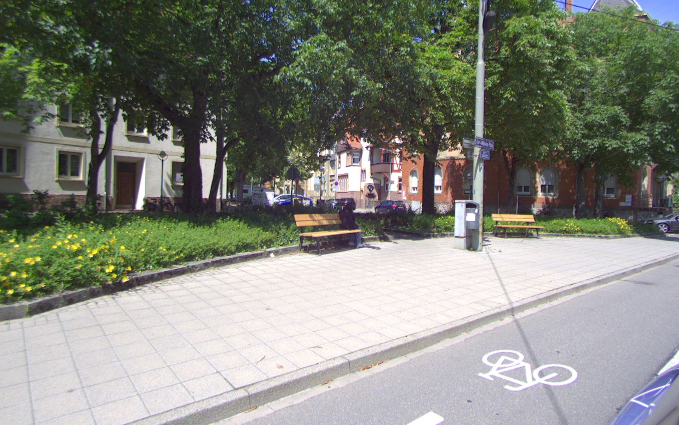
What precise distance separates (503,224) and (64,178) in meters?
23.3

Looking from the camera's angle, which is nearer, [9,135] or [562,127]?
[562,127]

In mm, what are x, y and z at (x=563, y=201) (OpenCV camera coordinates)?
(19663, -905, 35698)

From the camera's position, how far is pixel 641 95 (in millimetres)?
19684

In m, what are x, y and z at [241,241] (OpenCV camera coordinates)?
(-1.95, 0.56, 7.83)

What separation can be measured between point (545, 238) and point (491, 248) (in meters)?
4.59

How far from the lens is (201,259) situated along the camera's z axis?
6.74m

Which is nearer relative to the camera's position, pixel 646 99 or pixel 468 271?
pixel 468 271

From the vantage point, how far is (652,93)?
17.5 metres

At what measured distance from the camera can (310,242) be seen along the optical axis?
9393 mm

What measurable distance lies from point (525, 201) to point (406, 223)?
24444mm

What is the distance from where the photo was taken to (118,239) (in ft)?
20.3

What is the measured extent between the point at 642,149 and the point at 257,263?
756 inches

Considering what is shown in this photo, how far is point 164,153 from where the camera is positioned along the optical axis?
2655 cm

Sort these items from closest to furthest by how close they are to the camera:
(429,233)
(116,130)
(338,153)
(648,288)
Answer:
(648,288) → (429,233) → (116,130) → (338,153)

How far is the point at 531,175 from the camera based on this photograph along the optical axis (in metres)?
36.3

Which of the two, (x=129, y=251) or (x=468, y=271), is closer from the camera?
(x=129, y=251)

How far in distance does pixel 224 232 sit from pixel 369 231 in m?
5.02

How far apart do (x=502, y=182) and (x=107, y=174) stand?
31.6 m

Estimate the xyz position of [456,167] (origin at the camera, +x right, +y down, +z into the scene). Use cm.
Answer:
(1051, -388, 3622)

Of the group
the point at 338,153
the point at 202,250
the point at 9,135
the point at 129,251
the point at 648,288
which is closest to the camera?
the point at 129,251

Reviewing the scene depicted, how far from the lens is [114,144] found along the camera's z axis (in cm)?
2434

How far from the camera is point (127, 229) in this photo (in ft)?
22.9
